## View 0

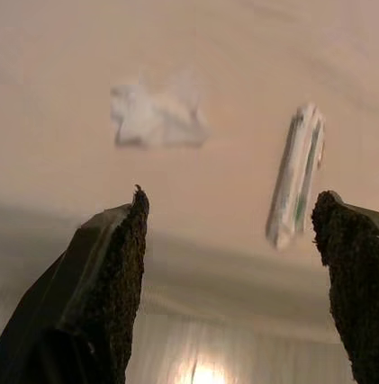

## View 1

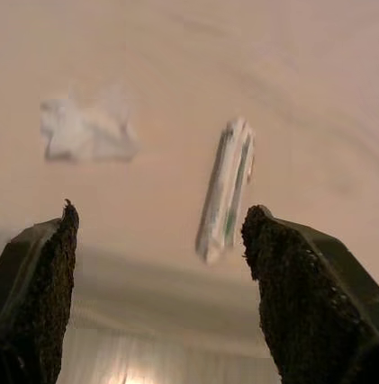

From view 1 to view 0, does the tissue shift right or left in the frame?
right
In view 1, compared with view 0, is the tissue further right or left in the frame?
left
